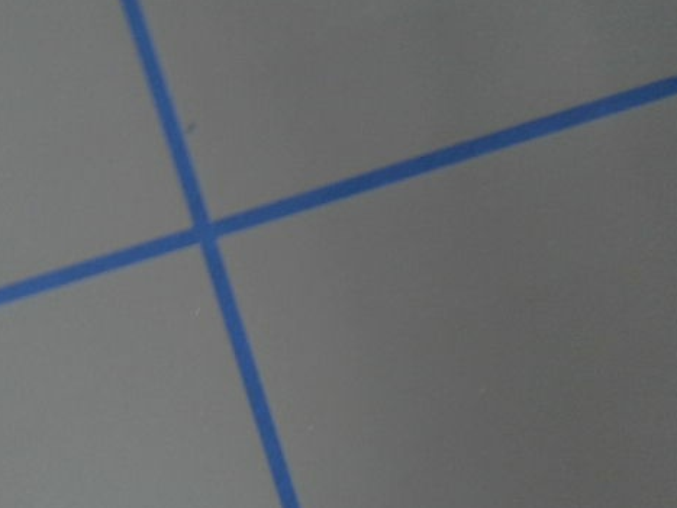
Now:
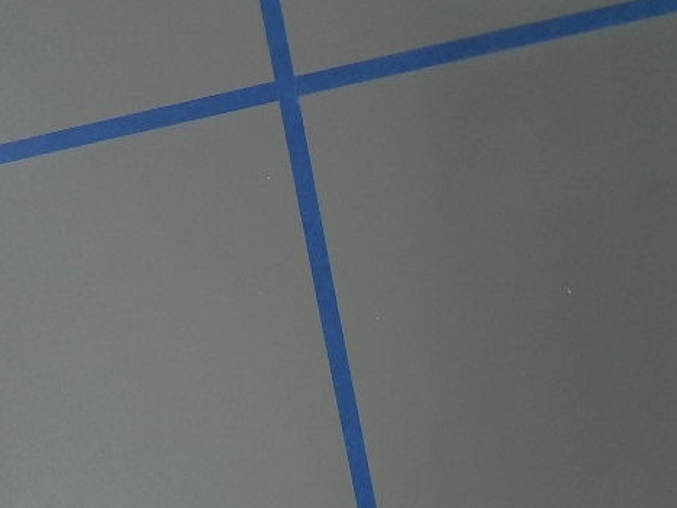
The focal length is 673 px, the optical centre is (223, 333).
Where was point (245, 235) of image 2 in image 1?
[182, 364]
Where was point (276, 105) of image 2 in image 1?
[197, 246]
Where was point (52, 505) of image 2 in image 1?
out of view
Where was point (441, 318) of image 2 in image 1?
[366, 423]
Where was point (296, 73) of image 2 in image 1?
[211, 218]
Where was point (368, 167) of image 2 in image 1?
[285, 294]
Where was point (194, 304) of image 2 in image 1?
[143, 429]
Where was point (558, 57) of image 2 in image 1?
[443, 182]
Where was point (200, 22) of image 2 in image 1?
[123, 180]
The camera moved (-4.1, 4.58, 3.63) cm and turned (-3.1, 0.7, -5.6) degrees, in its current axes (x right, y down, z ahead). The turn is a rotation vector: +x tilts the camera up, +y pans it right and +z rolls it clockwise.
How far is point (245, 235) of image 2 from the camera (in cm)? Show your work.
In image 1: (182, 364)
Lens distortion: small
Without the rotation = (182, 364) rotated by (3.1, -0.7, 5.6) degrees = (173, 323)
Shift in y = 323 − 235 = 88 px
Pixels from centre = 323 − 333 = -10 px
Depth = (focal length × move down − pixels from centre × move ahead) ÷ shift = (673 × 4.58 − (-10) × 3.63) ÷ 88 = (3082.34 − (-36.3)) ÷ 88 = 3118.64 ÷ 88 = 35.4 cm
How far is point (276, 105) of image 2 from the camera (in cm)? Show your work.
In image 1: (197, 246)
Lens distortion: small
Without the rotation = (197, 246) rotated by (3.1, -0.7, 5.6) degrees = (199, 206)
Shift in y = 206 − 105 = 101 px
Pixels from centre = 206 − 333 = -127 px
Depth = (focal length × move down − pixels from centre × move ahead) ÷ shift = (673 × 4.58 − (-127) × 3.63) ÷ 101 = (3082.34 − (-461.01)) ÷ 101 = 3543.35 ÷ 101 = 35.1 cm
